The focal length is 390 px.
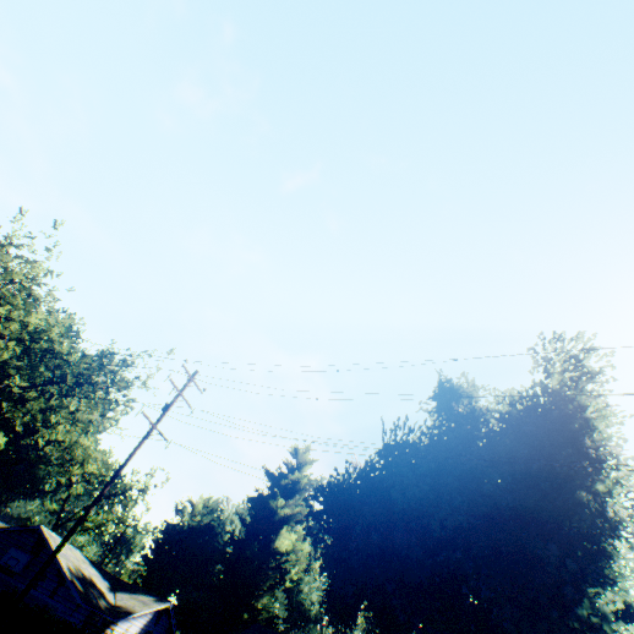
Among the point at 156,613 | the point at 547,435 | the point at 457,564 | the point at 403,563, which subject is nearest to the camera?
the point at 547,435

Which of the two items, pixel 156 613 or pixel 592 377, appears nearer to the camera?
pixel 592 377

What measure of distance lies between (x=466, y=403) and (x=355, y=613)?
2240 cm

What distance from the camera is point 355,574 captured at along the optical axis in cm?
3058

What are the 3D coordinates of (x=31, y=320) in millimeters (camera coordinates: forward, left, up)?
(42634, 29272, -367)

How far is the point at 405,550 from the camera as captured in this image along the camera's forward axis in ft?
102

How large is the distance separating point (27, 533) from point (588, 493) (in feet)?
118

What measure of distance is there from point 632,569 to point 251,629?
33.1 metres

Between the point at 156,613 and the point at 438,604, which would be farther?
the point at 156,613

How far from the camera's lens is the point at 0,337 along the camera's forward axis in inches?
1563

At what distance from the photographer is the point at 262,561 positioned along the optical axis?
3903 centimetres

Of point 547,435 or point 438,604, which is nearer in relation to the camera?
point 547,435

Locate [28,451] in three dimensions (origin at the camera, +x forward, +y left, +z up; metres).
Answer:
(66.85, 46.06, -21.72)

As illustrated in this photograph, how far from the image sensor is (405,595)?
25880 mm

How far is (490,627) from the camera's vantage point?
22.6m

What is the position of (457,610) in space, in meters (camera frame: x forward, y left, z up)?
(23.75, -8.73, -18.03)

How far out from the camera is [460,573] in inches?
1054

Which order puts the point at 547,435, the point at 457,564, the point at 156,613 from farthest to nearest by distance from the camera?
the point at 156,613, the point at 457,564, the point at 547,435

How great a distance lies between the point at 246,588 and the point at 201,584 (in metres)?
19.9

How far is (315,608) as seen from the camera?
209ft

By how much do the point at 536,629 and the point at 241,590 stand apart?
26.9 m

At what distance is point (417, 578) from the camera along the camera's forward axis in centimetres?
2794

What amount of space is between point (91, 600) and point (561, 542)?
93.2 feet
